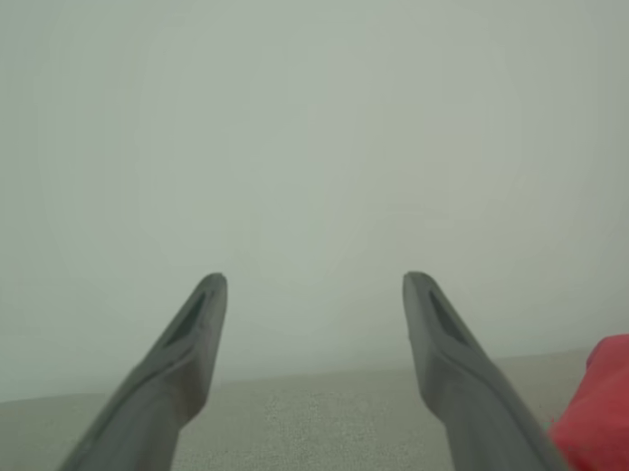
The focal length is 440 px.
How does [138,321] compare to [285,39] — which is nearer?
[285,39]

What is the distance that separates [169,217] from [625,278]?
649 mm

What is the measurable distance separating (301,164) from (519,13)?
0.31 m

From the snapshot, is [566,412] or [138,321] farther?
[138,321]

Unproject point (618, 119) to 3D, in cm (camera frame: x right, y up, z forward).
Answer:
(39.7, 15.1, 58.1)

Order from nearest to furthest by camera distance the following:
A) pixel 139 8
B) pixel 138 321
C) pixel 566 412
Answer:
1. pixel 566 412
2. pixel 139 8
3. pixel 138 321

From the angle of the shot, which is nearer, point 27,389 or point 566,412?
point 566,412

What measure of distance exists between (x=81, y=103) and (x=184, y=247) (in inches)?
7.87

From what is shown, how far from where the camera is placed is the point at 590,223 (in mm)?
611

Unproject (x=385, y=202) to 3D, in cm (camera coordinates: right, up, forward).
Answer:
(9.1, 4.1, 57.0)

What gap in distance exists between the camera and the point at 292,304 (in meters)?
0.58

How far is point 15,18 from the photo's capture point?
48.0 centimetres

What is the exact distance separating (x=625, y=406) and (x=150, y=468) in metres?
0.27

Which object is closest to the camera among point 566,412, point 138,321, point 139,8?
point 566,412

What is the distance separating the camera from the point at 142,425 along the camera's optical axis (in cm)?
6.7

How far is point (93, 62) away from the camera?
499mm

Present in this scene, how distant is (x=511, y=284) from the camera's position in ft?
2.02

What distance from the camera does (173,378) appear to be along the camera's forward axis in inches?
3.08

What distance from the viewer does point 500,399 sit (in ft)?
0.23

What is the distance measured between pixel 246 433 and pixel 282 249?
26.3 centimetres

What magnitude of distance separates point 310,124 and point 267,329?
27.3 centimetres

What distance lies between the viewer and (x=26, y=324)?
1.806 feet

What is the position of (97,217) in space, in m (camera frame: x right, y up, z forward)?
(-0.265, 0.022, 0.533)
